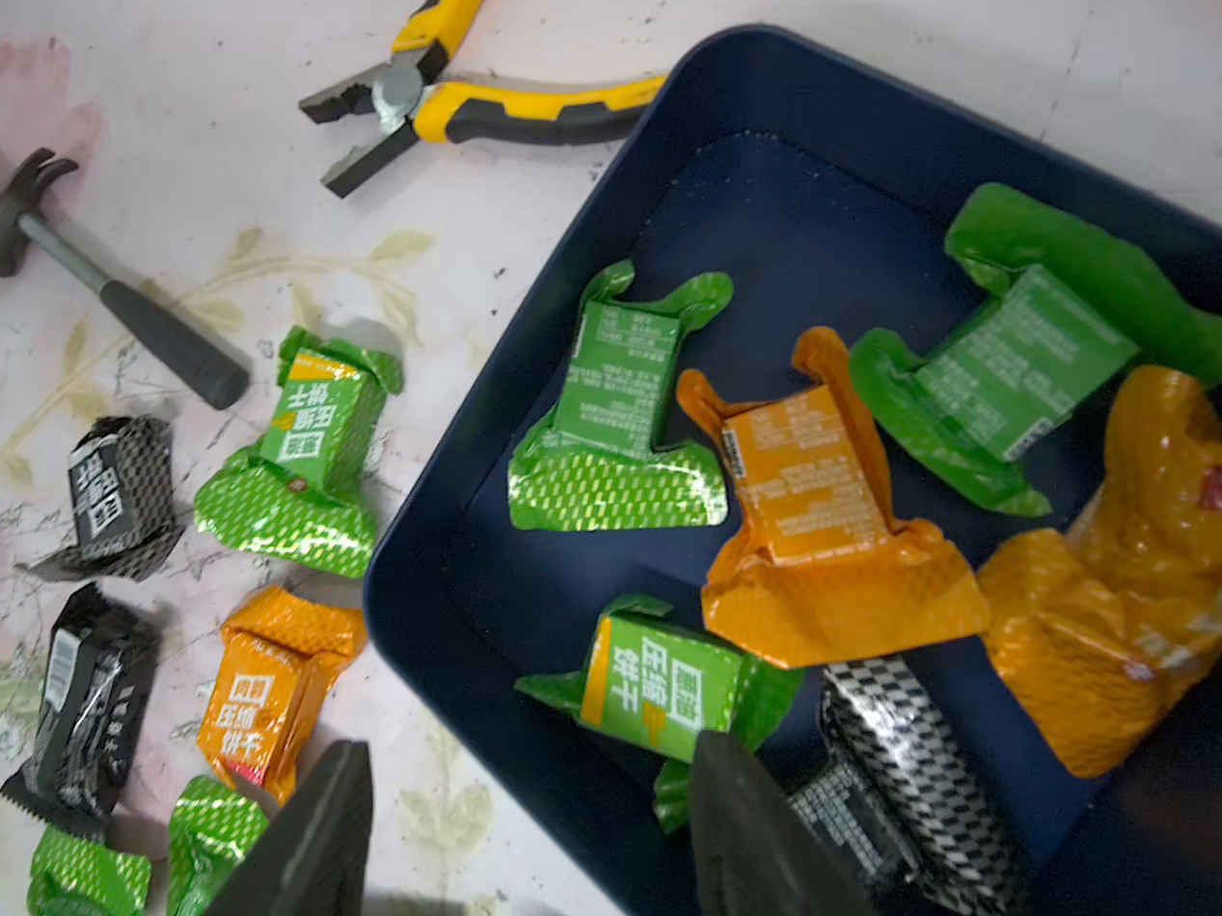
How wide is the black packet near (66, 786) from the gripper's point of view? 3.9cm.
